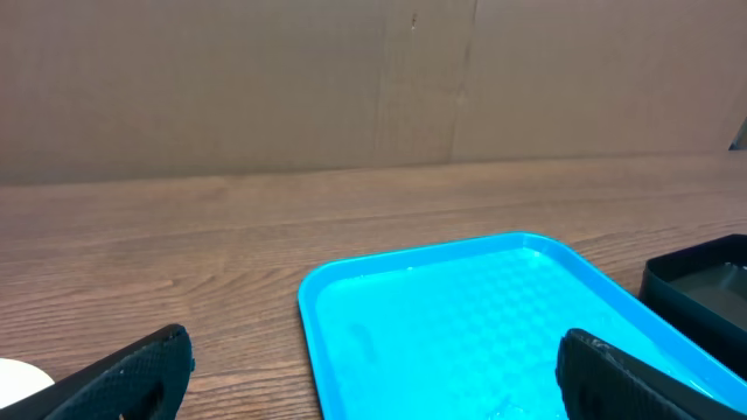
What's the sideways correction so the jaws line up with the tray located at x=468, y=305 (centimetres)?
right: 8.9cm

Please estimate how far the tray lies ahead of the gripper tips along its pointing axis. [centimetres]
roughly 21.1cm

